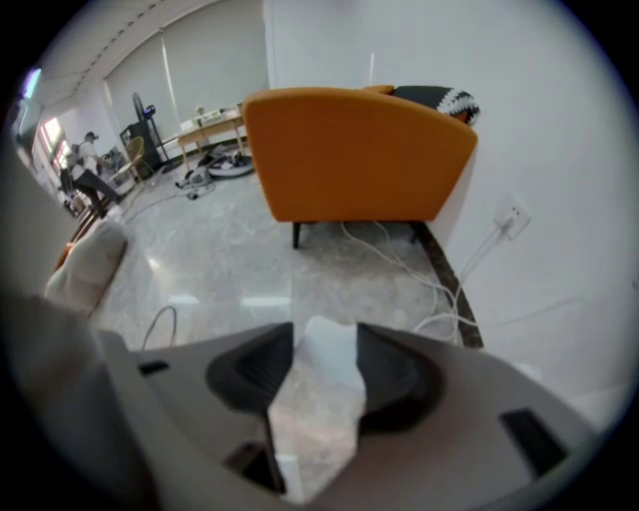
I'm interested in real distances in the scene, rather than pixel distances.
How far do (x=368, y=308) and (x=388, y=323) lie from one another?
0.087 metres

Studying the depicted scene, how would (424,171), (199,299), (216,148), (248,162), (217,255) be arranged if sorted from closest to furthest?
(424,171) < (199,299) < (217,255) < (248,162) < (216,148)

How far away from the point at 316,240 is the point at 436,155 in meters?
0.561

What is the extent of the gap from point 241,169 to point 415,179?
1.245m

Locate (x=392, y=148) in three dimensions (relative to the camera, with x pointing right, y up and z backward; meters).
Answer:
(0.185, 0.275, -0.334)

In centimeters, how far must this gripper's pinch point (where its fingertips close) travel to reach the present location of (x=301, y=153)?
38.2

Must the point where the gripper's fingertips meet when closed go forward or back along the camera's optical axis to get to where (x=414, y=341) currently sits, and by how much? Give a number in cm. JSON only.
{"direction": "back", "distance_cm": 4.5}

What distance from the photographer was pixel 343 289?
21.20 inches

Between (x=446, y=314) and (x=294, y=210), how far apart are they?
64.8 cm

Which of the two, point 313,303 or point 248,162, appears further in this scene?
point 248,162

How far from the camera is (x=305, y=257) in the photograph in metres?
0.621

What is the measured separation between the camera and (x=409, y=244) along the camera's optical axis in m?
0.687

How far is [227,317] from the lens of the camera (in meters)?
0.453

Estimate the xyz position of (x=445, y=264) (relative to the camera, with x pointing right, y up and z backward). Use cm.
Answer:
(50.6, -6.0, -51.9)

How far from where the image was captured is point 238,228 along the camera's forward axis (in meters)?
0.720

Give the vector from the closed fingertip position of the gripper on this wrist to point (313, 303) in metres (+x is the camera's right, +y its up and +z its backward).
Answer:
(-0.031, -0.133, -0.398)

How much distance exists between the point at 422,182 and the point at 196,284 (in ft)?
3.137

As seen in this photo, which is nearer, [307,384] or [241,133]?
[307,384]

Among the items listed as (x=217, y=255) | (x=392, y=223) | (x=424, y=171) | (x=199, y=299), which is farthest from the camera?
(x=392, y=223)

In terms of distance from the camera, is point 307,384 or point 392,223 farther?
point 392,223

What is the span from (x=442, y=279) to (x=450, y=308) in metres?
0.126

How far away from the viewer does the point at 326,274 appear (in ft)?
1.888

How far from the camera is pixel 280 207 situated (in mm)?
469

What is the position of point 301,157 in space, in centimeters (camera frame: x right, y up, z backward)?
(-5.9, 24.1, -34.6)

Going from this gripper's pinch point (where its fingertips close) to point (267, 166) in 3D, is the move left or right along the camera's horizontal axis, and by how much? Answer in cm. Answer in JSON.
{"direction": "left", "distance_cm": 14.5}

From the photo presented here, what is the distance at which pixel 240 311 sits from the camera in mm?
470

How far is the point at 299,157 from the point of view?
0.346 m
